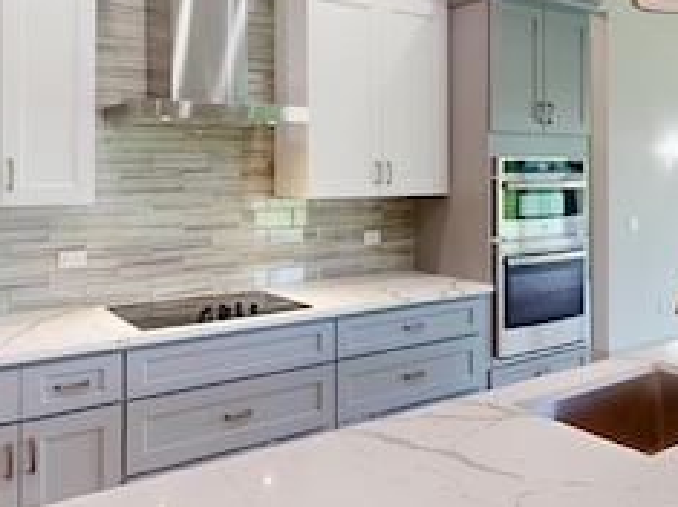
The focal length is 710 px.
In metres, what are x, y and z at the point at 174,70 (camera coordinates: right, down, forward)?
(-0.65, -0.74, 2.76)

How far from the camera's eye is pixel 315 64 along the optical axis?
3087 mm

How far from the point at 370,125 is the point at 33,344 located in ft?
5.65

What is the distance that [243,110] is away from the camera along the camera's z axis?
2.79 m

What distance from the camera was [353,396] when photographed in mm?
2995

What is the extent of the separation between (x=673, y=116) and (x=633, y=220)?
93cm

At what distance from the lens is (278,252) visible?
345 cm

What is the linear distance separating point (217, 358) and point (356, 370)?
626mm

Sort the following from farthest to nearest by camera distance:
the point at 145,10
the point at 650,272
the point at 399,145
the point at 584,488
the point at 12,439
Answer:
1. the point at 650,272
2. the point at 399,145
3. the point at 145,10
4. the point at 12,439
5. the point at 584,488

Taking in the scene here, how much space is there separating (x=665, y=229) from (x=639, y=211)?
0.36 meters

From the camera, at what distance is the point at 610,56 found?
4701mm

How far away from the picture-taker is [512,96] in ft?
11.2

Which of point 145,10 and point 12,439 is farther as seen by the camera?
point 145,10

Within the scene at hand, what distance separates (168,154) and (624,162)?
3299 millimetres

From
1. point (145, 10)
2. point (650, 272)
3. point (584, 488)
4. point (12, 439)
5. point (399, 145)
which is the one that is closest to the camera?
point (584, 488)

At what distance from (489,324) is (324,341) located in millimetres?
946

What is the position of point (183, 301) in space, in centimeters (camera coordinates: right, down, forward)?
(-67, 18, 310)

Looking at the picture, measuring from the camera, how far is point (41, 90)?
2510 mm

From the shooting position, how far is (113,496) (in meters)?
1.28

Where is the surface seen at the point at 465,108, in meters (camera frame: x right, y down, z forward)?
(0.63, -0.74, 3.47)

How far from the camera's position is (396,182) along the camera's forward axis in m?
3.41

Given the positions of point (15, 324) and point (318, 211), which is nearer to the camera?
point (15, 324)

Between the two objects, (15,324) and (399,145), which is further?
(399,145)
